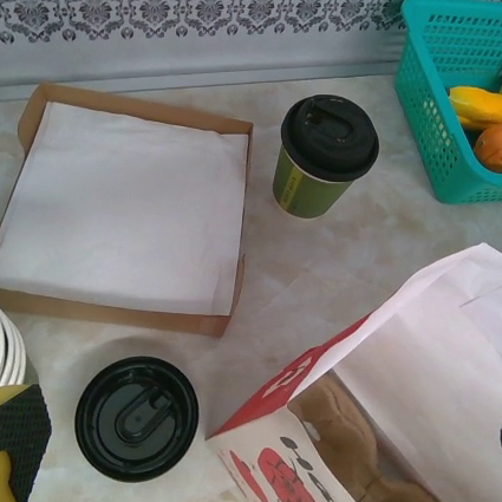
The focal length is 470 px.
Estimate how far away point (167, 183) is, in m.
0.443
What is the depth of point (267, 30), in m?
0.558
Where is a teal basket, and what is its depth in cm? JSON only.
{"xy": [460, 38], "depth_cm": 59.7}
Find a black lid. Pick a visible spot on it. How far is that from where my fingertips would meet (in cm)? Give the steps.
Where the fingertips would meet: at (276, 412), depth ~ 9.4 cm
Black lid: at (136, 415), depth ~ 36.3 cm
Forward = object depth - fingertip depth = 36.3 - 9.4 = 26.9 cm
Right of the fingertips ~ -10.7 cm
Down from the fingertips ~ 10.1 cm
Total distance = sqrt(forward**2 + right**2 + down**2) = sqrt(26.9**2 + (-10.7)**2 + 10.1**2) = 30.7 cm
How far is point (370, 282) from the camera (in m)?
0.483
